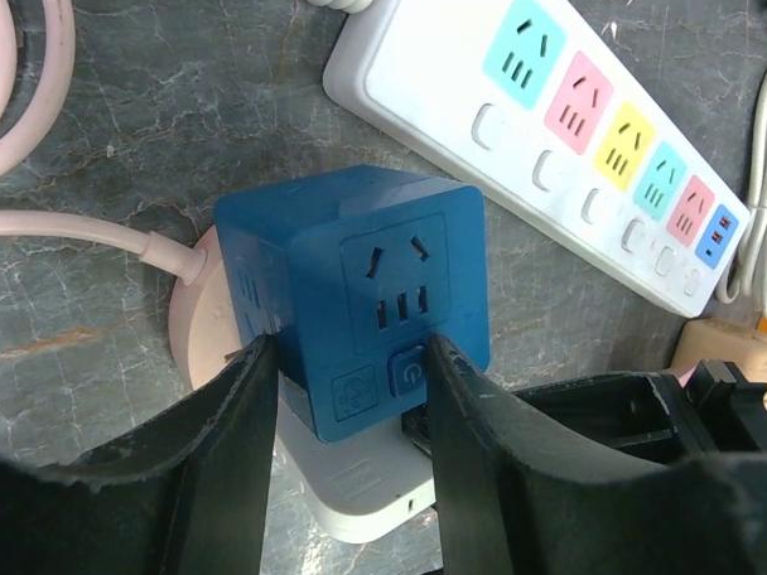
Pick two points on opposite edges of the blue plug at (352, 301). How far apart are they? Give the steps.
Physical size ≈ 7.3 cm
Opposite edges: (239, 326), (484, 274)
Apparent size = √((484 - 239)² + (326 - 274)²) = 250 px
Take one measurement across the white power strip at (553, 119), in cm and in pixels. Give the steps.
Physical size ≈ 7.9 cm
Opposite edges: (500, 204), (602, 43)
Apparent size = √((602 - 500)² + (204 - 43)²) = 191 px
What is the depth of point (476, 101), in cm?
20.5
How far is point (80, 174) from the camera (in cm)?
17.3
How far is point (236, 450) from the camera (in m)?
0.093
